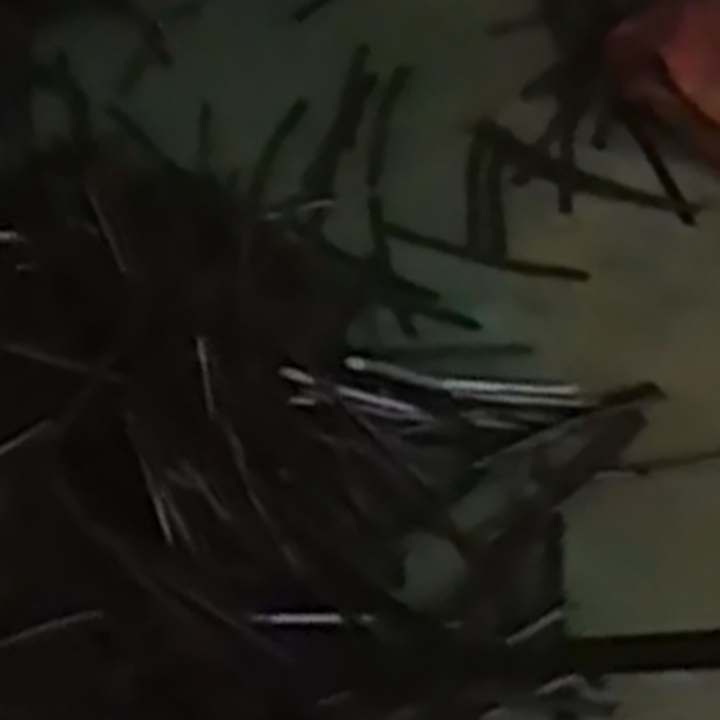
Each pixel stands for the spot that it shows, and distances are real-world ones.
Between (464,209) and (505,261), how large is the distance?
3.3 cm

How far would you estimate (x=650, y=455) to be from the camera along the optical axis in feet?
2.012

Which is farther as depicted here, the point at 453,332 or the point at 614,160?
the point at 614,160

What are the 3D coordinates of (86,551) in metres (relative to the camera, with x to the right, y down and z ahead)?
(-0.097, 0.068, 0.547)

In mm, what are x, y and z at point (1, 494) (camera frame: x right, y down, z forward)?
(-133, 50, 573)

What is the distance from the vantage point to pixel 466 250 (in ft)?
2.335

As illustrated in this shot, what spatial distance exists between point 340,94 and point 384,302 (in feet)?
0.478

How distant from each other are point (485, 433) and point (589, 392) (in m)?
0.052

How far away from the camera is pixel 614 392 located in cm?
63.9

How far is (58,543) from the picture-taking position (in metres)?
0.550

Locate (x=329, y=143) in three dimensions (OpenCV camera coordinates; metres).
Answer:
(-0.015, -0.105, 0.746)

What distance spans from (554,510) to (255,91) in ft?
0.958

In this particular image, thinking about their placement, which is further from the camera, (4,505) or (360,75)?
(360,75)

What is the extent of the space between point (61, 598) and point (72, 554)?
1.6cm

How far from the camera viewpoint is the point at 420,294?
0.683 metres

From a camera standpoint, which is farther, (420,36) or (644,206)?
(420,36)

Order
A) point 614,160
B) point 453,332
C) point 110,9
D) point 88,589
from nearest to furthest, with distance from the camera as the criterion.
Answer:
point 88,589 < point 453,332 < point 614,160 < point 110,9

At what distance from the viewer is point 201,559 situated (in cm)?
55.4

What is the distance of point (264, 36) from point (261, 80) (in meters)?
0.046

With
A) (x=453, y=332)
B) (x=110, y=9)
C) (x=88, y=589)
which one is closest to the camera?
(x=88, y=589)

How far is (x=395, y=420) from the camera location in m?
0.612

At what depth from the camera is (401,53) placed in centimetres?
79.3

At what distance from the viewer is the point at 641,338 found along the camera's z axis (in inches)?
26.19
